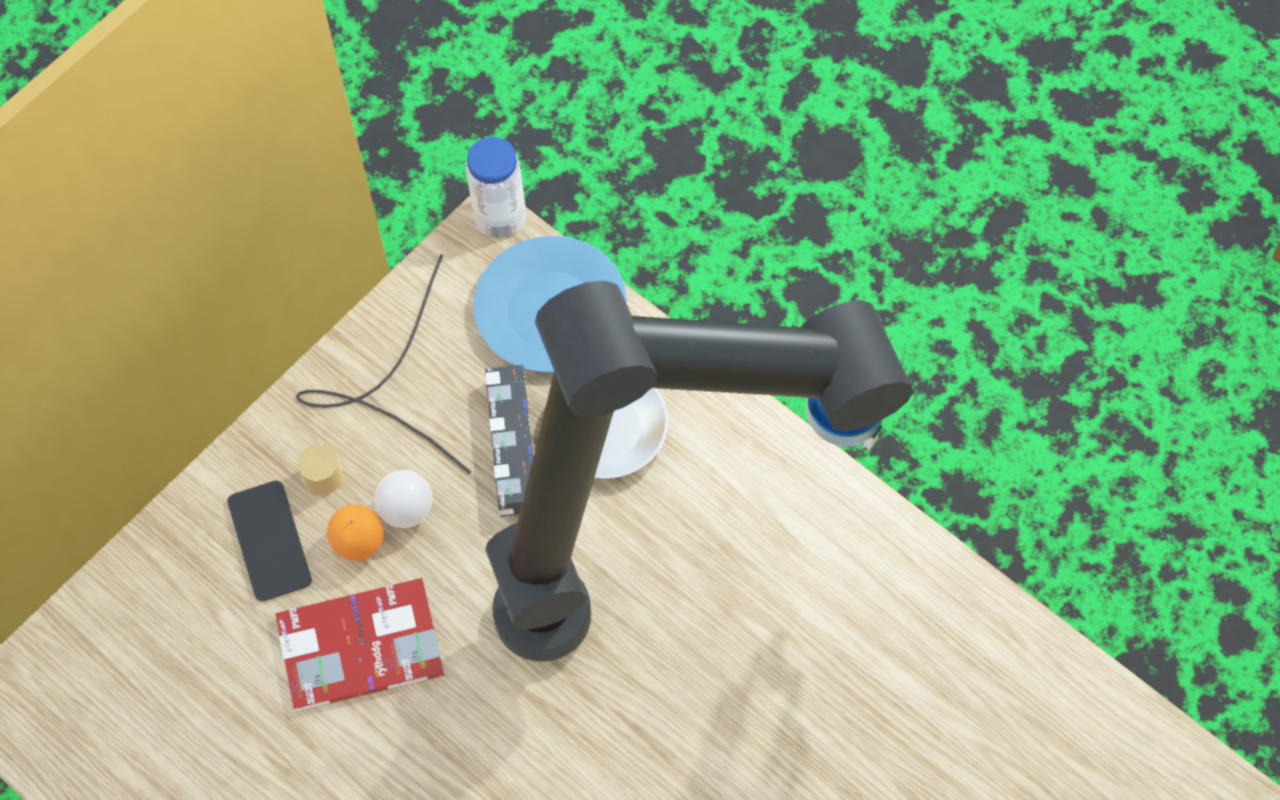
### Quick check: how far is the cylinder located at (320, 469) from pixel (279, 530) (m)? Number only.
0.09

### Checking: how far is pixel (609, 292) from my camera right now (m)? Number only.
2.13

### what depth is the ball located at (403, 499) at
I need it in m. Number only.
2.70

